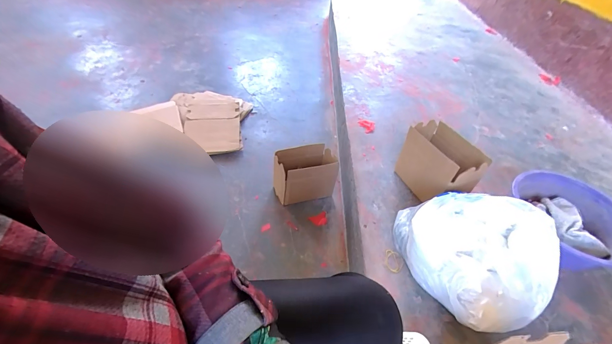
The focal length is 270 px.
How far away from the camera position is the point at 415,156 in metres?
0.803

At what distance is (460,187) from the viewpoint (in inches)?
28.06

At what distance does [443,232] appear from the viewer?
62.2cm

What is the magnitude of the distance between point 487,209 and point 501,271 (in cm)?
13.7

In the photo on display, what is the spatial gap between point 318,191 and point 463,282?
1.859 ft

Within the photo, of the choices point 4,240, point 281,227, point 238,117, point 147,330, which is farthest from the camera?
point 238,117

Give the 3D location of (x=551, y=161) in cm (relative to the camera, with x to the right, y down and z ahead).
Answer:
(90.4, -4.0, 101.2)

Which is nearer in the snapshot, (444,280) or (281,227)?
(444,280)

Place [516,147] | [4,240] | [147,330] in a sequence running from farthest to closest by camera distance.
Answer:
[516,147] > [147,330] > [4,240]

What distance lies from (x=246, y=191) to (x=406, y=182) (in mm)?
585

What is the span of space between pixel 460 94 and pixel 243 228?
113.2 cm

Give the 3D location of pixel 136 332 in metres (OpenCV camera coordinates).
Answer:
(-0.118, 0.111, 0.191)

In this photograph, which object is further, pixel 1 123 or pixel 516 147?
pixel 516 147

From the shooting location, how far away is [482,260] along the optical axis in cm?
60.3

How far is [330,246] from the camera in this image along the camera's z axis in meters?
0.912

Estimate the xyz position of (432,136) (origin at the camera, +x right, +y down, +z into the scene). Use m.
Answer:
(0.383, -0.108, 0.832)

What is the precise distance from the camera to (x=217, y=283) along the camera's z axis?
10.98 inches

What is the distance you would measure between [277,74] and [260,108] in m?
0.443

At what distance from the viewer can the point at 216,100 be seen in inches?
55.04

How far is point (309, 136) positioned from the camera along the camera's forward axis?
136.5 cm

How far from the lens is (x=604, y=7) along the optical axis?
4.129 ft

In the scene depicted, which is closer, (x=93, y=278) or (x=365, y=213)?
(x=93, y=278)

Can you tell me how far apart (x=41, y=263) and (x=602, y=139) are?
1.713 meters
